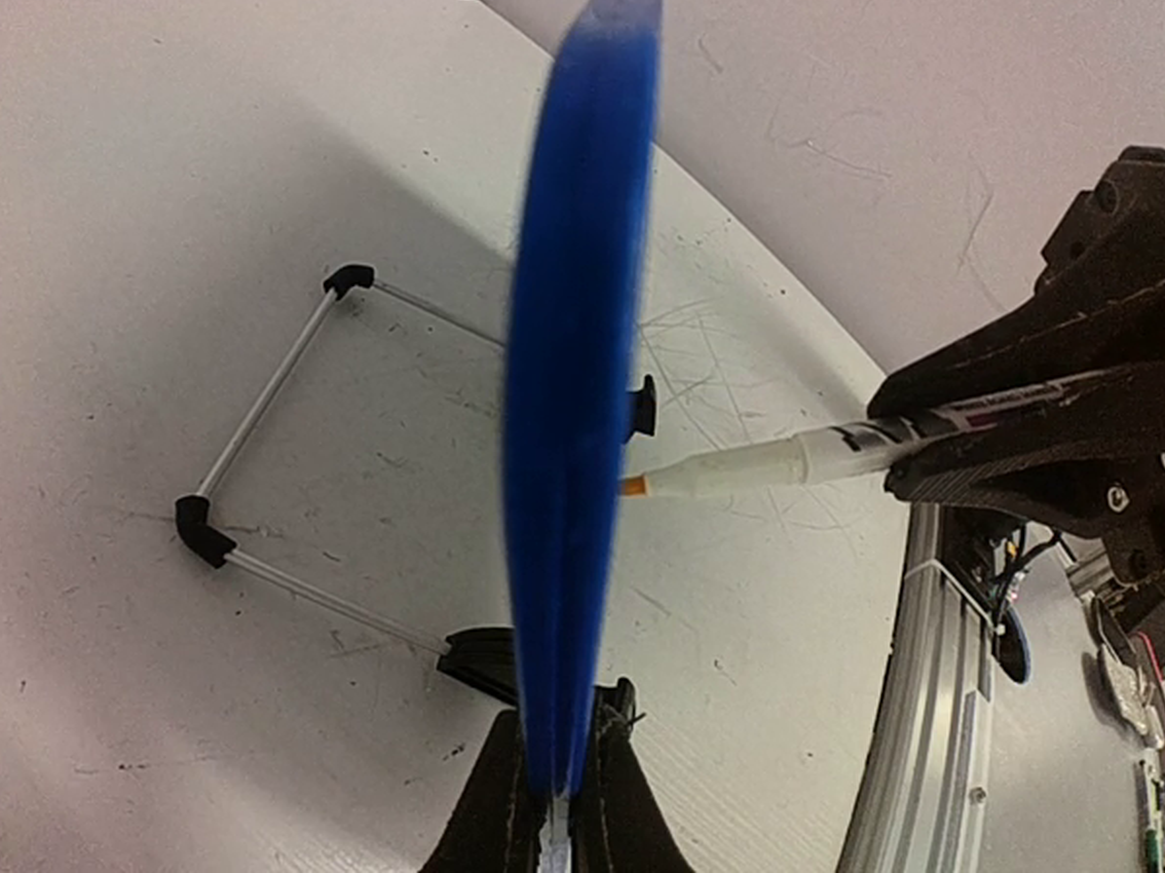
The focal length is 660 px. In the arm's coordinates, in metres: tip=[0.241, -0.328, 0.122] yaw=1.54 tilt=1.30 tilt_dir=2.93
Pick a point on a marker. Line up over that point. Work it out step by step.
Marker: pixel (836, 453)
Going straight down, the gripper lands at: (349, 815)
Offset right in the picture ~ 0.032 m
Offset up in the picture ~ 0.040 m
Picture right, in the arm's axes = (cos(yaw), sin(yaw)) = (cos(1.54), sin(1.54)) = (0.031, 1.000)
Picture up, in the arm's axes = (-sin(yaw), cos(yaw)) = (-1.000, 0.031)
Move = offset right * picture right + offset up * picture up = 0.032 * (0.031, 1.000) + 0.040 * (-1.000, 0.031) = (-0.039, 0.033) m
Target = tip + move = (0.241, -0.328) + (-0.039, 0.033) = (0.202, -0.295) m
Distance to move = sqrt((-0.039)**2 + 0.033**2) = 0.051 m
Lined up before the move (within 0.02 m)? 0.051 >= 0.02, so no
